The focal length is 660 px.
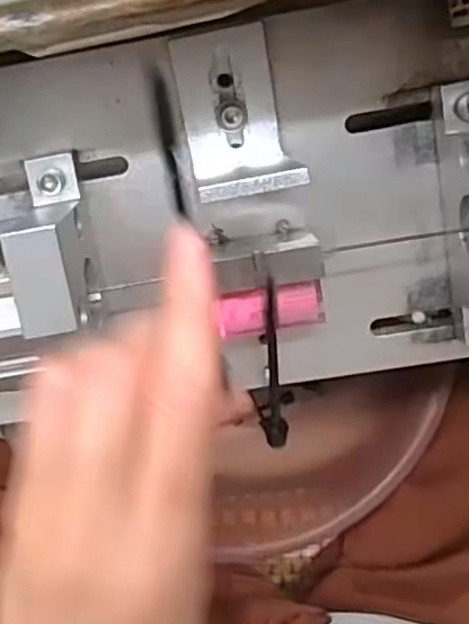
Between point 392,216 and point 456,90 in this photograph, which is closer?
point 456,90

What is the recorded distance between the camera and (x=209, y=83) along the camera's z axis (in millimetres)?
257

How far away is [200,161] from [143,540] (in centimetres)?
15.7

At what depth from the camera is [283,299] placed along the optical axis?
0.881ft

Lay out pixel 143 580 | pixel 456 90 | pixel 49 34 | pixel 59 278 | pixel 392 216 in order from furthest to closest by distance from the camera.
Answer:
pixel 392 216
pixel 456 90
pixel 59 278
pixel 49 34
pixel 143 580

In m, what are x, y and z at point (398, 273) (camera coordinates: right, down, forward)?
(0.069, -0.019, 0.294)

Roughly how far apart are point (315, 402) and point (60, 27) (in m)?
0.467

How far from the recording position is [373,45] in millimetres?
264

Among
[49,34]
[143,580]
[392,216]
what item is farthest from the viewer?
[392,216]

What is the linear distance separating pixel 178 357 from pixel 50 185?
0.407 ft

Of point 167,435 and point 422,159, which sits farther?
point 422,159

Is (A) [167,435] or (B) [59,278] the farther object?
(B) [59,278]

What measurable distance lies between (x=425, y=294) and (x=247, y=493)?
329mm

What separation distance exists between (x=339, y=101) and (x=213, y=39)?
59 mm

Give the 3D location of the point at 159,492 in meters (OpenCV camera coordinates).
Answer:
(-0.019, 0.042, 0.161)

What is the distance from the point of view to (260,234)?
285 millimetres

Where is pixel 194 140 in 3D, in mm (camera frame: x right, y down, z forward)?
(-17, -71, 264)

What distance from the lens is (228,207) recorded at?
282 mm

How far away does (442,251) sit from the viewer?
0.292 m

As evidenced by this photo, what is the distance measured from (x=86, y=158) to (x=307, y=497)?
0.390 meters

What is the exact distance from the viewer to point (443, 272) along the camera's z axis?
29.4 cm

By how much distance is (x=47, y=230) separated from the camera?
0.208 m

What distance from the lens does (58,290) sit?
21.4 centimetres
